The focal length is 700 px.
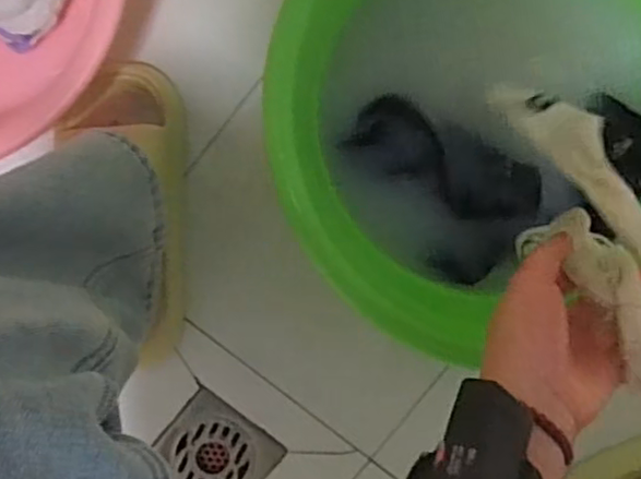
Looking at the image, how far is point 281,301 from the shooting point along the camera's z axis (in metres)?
0.66

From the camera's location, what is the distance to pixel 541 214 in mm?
588

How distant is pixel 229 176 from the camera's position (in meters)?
0.64

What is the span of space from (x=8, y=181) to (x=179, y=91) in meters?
0.31

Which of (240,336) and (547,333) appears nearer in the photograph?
(547,333)

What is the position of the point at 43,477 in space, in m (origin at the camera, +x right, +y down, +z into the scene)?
(-0.076, 0.065, 0.191)

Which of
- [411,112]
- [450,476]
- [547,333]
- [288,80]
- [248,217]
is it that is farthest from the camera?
[248,217]

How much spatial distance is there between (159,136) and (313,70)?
0.15 m

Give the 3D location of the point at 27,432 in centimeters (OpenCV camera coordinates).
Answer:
(-8.0, 5.3, 19.0)

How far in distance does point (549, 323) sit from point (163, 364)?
1.222 feet

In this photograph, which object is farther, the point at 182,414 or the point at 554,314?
the point at 182,414

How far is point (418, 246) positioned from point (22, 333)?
400 mm

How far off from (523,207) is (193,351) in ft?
1.04

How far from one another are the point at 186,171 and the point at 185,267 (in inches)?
3.41

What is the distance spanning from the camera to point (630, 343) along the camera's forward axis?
409mm

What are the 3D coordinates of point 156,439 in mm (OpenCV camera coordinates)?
(-152, 184, 650)

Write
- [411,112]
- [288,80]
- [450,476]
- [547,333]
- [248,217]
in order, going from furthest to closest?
[248,217]
[411,112]
[288,80]
[547,333]
[450,476]

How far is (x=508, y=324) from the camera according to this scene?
1.296 ft

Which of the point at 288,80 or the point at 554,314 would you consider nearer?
the point at 554,314

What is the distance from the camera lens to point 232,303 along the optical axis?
0.65m

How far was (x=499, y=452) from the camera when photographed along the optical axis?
0.30 m

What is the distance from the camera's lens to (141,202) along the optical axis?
45.6cm

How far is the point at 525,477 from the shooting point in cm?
31.4
